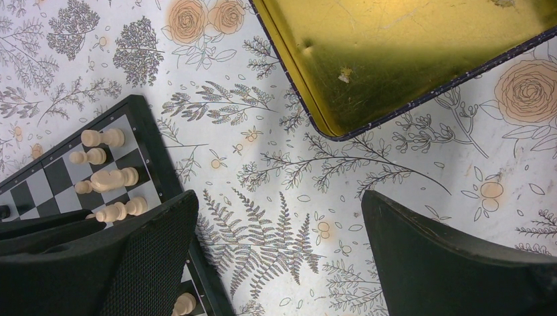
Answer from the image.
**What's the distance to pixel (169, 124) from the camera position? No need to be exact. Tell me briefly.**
Pixel (169, 124) sits about 27 cm away.

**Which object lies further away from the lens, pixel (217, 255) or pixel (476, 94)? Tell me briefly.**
Pixel (217, 255) lies farther out.

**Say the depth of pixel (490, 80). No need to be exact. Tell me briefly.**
Depth: 18 cm.

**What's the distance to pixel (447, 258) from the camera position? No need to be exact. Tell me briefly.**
I'd estimate 7 cm.

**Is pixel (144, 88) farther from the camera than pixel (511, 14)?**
yes

